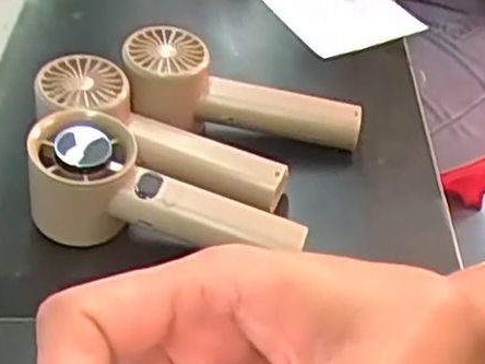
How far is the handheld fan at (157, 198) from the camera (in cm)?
43.8
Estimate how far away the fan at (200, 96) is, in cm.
51.1
